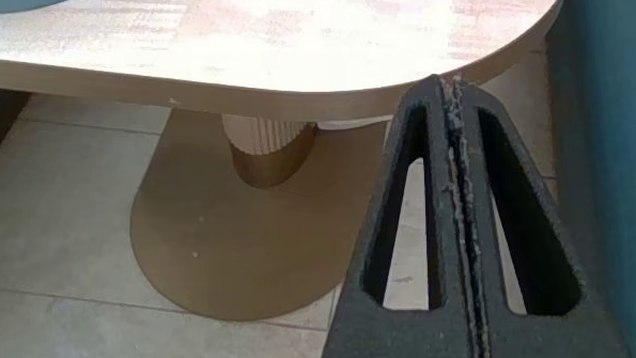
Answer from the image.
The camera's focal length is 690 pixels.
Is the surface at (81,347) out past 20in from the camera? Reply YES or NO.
YES

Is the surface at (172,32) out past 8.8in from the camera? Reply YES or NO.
YES

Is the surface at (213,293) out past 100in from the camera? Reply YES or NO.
NO

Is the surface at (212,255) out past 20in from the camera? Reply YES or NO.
YES

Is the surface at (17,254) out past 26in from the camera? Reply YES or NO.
YES

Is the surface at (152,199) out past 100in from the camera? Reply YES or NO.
NO

